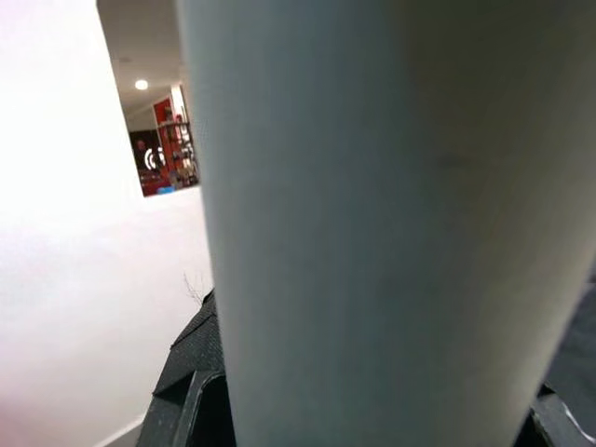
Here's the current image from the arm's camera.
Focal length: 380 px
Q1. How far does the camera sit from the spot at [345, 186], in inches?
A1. 1.7 inches.

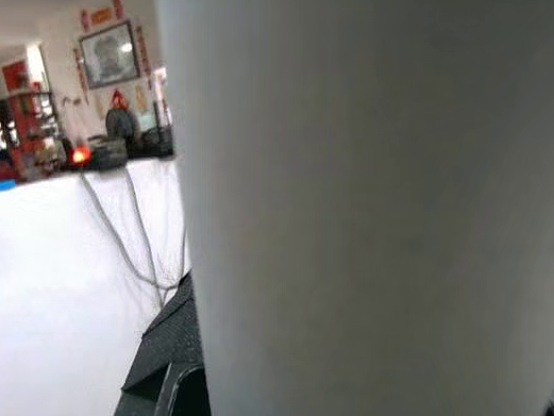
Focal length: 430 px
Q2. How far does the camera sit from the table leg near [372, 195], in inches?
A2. 1.6 inches.

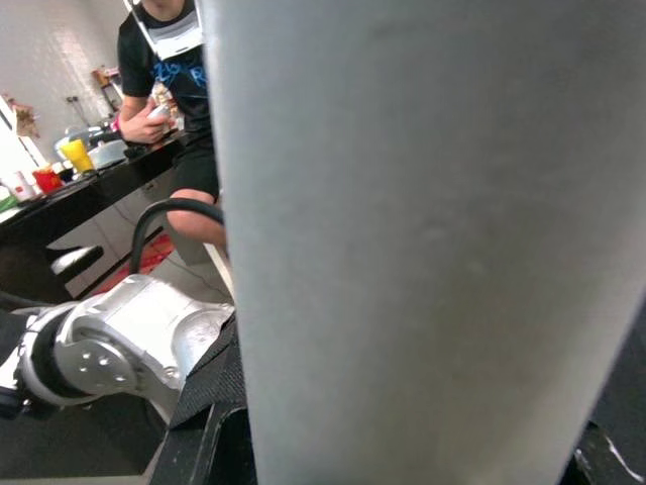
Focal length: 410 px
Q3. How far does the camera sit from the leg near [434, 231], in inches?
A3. 1.7 inches.

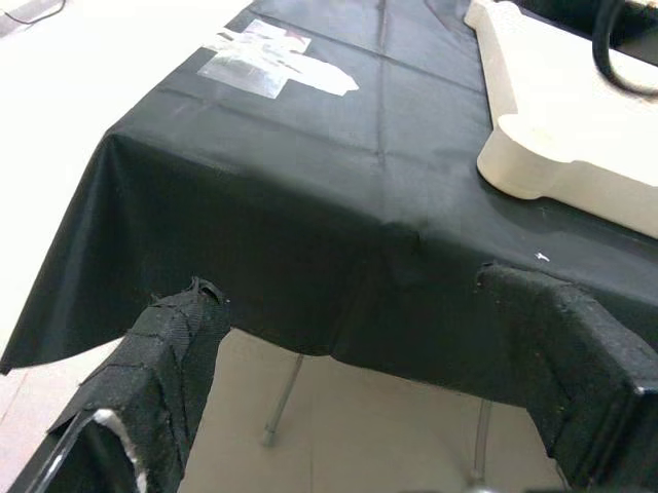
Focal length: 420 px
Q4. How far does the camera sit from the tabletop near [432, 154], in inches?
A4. 11.3 inches.

